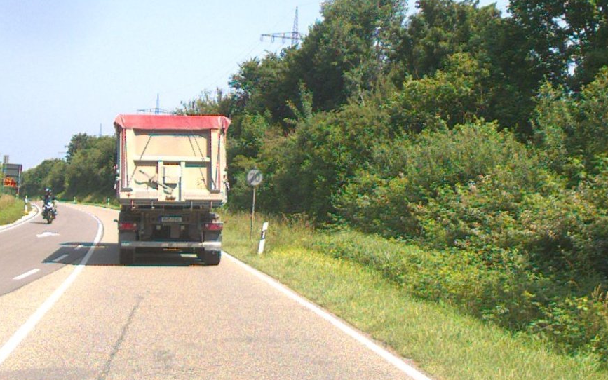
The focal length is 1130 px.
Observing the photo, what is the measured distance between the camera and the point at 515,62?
154 ft

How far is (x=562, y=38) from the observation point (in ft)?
152

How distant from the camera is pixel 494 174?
2870 cm

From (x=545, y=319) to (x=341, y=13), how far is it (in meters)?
64.2

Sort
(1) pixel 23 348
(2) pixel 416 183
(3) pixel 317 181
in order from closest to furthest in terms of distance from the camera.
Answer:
(1) pixel 23 348 < (2) pixel 416 183 < (3) pixel 317 181

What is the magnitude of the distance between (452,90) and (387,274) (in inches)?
912

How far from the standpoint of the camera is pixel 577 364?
36.0 ft

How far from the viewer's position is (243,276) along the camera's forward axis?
2373 cm

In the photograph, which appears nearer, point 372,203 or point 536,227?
point 536,227

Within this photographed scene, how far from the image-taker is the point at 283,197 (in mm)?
59538

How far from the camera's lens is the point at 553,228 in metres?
21.4

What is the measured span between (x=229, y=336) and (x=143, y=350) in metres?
1.60

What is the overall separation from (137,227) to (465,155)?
35.8ft

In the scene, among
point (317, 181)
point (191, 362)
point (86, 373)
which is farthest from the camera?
point (317, 181)

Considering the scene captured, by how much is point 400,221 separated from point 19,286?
599 inches

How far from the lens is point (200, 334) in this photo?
43.4 feet

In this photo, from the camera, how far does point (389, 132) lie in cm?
4723

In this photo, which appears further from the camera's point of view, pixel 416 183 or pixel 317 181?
pixel 317 181

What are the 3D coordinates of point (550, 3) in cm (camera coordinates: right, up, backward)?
(943, 683, -4423)

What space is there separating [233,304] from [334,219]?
2142 cm

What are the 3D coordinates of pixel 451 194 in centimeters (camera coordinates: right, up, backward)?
(403, -13, -3142)

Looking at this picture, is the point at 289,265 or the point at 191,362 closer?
the point at 191,362

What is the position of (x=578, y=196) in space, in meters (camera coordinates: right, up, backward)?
(5.80, -0.14, -24.43)
